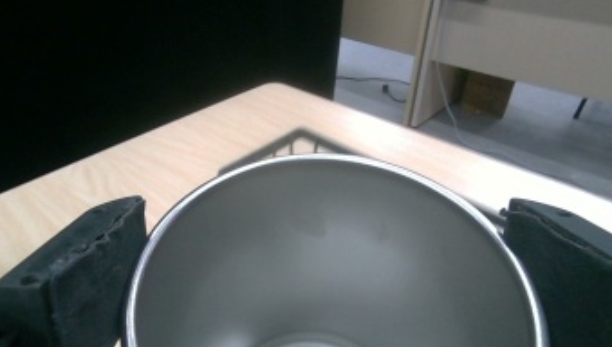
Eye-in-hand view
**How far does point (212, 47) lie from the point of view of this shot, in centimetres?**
108.5cm from the camera.

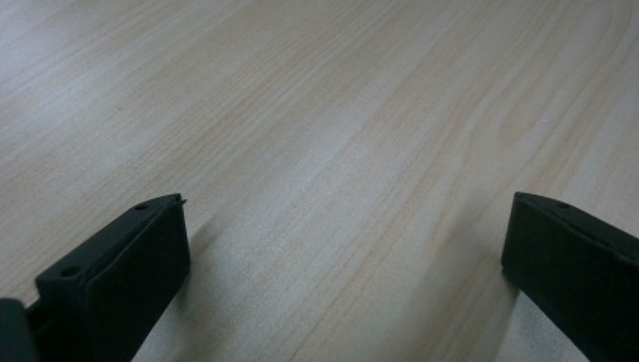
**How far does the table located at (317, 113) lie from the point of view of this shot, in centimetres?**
12.1cm from the camera.

